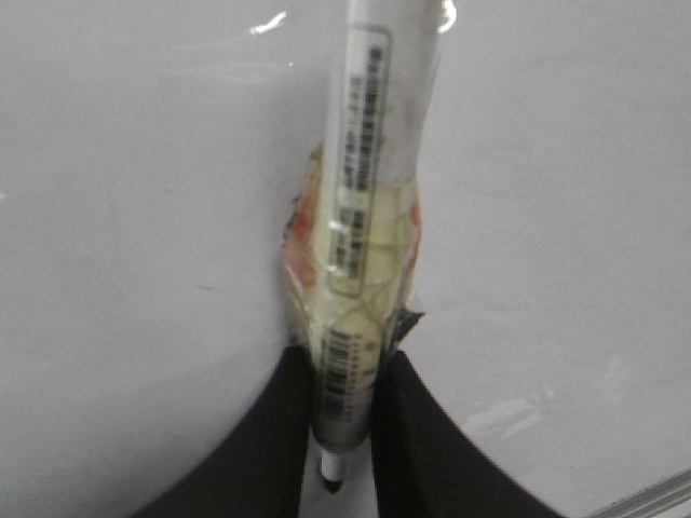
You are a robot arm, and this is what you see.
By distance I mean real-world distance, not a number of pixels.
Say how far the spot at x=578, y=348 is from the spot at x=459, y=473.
3.0 inches

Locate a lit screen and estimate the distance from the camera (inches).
I don't see the lit screen anywhere in the frame.

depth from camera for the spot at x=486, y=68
4.4 inches

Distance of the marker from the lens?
3.2 inches

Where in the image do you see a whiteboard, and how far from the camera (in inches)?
x=130, y=215, 4.2 inches

